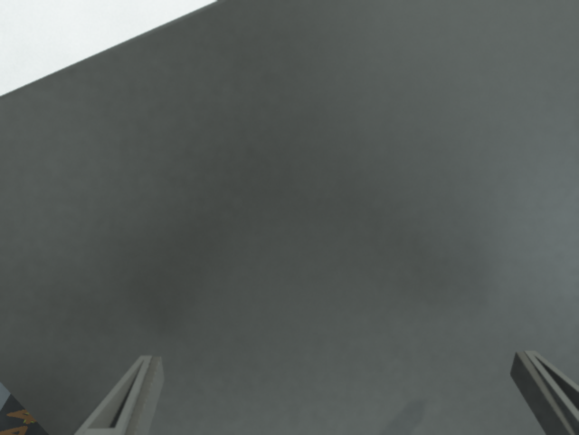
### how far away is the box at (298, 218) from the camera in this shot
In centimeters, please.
11.7 cm

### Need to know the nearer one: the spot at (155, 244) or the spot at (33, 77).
the spot at (155, 244)

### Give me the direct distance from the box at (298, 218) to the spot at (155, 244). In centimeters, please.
3.6 cm

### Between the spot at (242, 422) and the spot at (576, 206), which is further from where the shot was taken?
the spot at (242, 422)

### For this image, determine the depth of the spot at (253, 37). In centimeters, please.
9.8 cm

